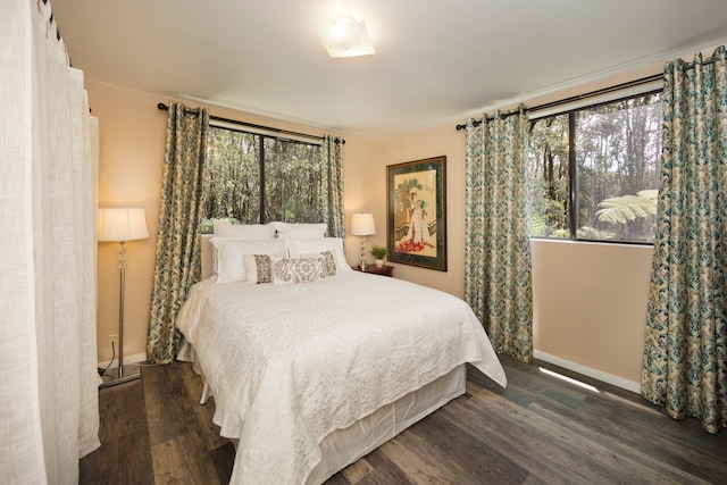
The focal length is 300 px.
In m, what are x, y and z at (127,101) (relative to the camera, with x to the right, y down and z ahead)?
(-2.10, -1.25, 2.69)

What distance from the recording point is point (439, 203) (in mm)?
3766

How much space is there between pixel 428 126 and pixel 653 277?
2708 millimetres

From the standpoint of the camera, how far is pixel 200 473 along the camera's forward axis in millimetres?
1566

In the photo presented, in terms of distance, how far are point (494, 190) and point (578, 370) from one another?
180cm

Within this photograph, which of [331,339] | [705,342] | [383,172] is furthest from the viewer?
[383,172]

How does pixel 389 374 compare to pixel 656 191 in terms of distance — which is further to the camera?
pixel 656 191

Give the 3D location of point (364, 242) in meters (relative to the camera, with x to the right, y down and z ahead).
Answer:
(0.01, 0.00, 4.51)

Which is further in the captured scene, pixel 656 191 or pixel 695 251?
pixel 656 191

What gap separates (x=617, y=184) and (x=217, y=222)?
11.9 feet

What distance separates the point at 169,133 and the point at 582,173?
3.76m

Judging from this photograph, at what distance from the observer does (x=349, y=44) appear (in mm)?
1824

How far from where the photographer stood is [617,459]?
169cm

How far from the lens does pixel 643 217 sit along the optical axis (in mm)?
2389

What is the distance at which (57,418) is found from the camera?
3.95 feet

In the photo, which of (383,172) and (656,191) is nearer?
(656,191)

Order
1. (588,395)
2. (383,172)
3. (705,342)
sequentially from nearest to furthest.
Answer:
(705,342)
(588,395)
(383,172)

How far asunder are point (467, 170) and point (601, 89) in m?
1.25

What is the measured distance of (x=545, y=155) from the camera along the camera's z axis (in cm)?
295

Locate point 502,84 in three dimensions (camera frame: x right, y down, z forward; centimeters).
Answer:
(122, -139, 266)

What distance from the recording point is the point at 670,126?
2088mm

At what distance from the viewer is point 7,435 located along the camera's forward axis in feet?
2.47

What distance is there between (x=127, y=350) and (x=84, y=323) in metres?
1.50
